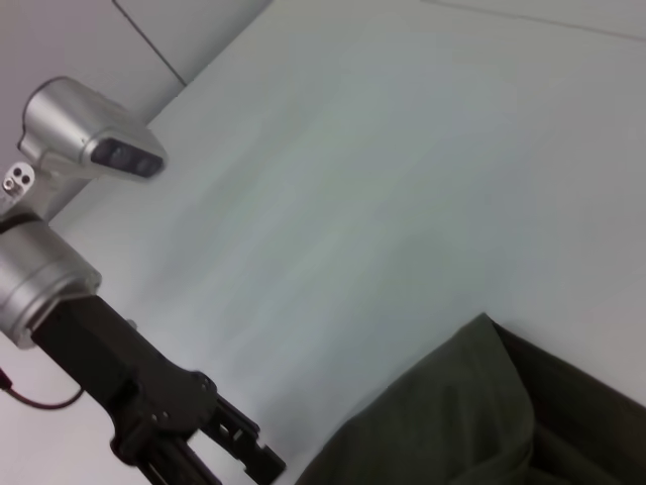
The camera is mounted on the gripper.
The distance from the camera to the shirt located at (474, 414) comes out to 13.5in.
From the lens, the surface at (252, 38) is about 31.0in away.
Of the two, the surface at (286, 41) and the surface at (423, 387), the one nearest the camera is the surface at (423, 387).
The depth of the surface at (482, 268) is 16.2in.
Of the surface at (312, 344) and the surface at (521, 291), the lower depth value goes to the surface at (521, 291).
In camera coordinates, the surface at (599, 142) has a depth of 16.7in.
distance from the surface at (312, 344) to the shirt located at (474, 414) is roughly 5.5in
